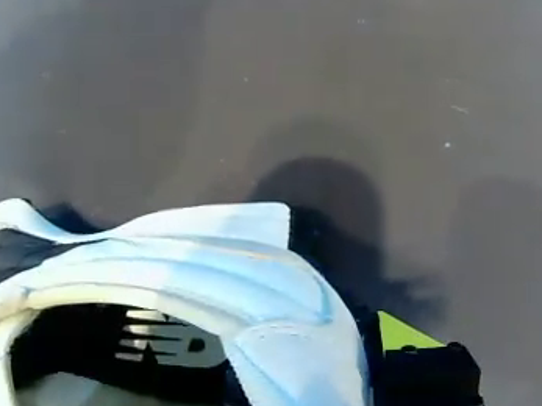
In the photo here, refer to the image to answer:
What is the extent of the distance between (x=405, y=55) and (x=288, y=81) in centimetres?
6.6

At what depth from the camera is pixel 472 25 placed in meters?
0.15

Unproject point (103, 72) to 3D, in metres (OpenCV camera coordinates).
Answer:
(-0.113, -0.080, 0.182)

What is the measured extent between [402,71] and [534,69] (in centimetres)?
9.2

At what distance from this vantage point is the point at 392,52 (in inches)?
6.13

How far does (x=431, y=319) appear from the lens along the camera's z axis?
160 mm

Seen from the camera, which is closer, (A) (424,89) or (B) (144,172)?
(A) (424,89)

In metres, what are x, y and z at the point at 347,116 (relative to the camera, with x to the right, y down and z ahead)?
(0.038, -0.045, 0.161)

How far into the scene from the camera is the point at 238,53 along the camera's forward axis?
0.17 metres

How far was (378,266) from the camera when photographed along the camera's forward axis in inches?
6.40

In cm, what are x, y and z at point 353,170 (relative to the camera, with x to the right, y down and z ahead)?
(4.2, -1.6, 16.2)

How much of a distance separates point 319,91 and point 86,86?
15.3 centimetres

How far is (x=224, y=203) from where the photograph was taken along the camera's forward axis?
6.79 inches

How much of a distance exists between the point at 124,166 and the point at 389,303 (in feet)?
0.55

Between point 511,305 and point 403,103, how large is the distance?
13.8cm

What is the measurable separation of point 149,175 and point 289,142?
8.2cm

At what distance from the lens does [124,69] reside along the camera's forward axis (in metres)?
0.18

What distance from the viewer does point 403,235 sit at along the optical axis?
0.16 metres

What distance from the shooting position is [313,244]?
167mm
